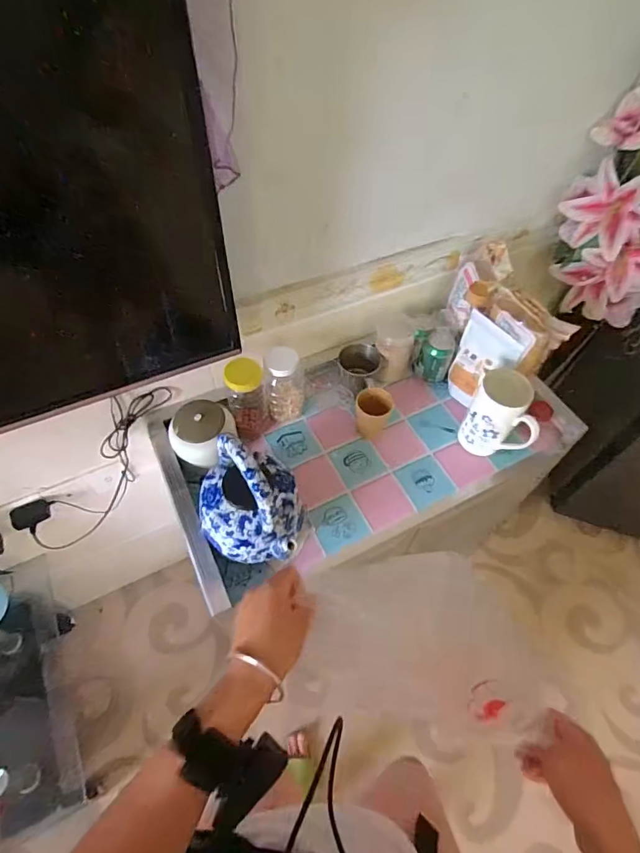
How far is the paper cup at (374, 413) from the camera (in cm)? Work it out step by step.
Edge pixels: (373, 387), (373, 438)
Physical span ≈ 10.4 cm
Span in the image = 438 − 387 = 51 px
Focal length ≈ 440 px
Depth = focal length × physical span ÷ span in the image = 440 × 10.4 ÷ 51 = 89.7 cm
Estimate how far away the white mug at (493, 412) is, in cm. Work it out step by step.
Edge pixels: (488, 368), (488, 456)
Physical span ≈ 17.0 cm
Span in the image = 456 − 368 = 88 px
Depth = focal length × physical span ÷ span in the image = 440 × 17.0 ÷ 88 = 85.0 cm
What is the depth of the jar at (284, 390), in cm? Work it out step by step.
Edge pixels: (281, 346), (287, 423)
Physical span ≈ 15.7 cm
Span in the image = √((287 − 281)² + (423 − 346)²) = 77 px
Depth = focal length × physical span ÷ span in the image = 440 × 15.7 ÷ 77 = 89.7 cm
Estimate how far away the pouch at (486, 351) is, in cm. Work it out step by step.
Edge pixels: (502, 327), (453, 399)
Physical span ≈ 18.4 cm
Span in the image = √((502 − 453)² + (399 − 327)²) = 87 px
Depth = focal length × physical span ÷ span in the image = 440 × 18.4 ÷ 87 = 93.1 cm
